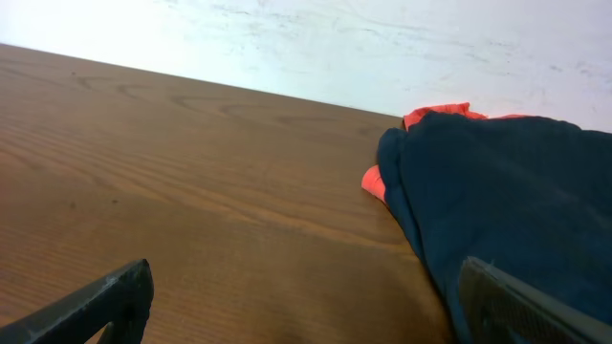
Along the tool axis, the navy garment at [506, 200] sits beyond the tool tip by 7.6 in.
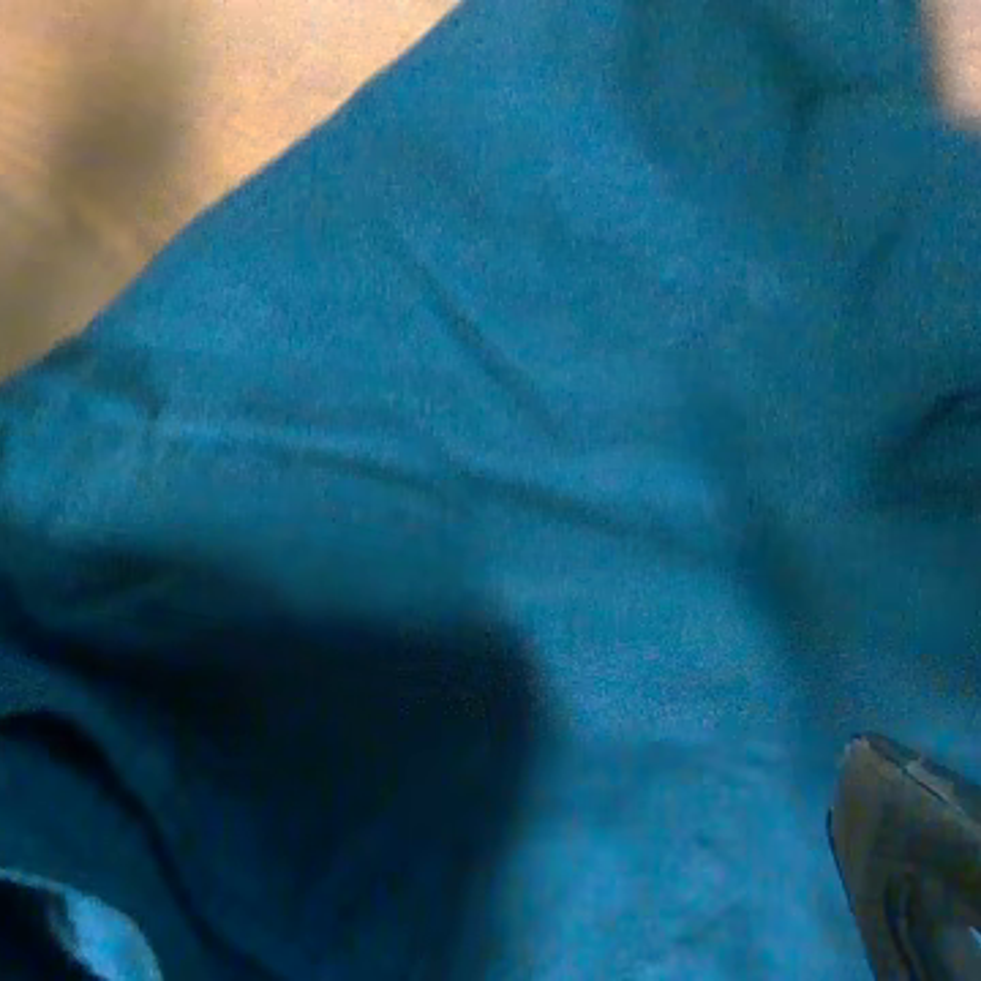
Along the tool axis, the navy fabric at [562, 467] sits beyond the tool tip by 6.4 in.
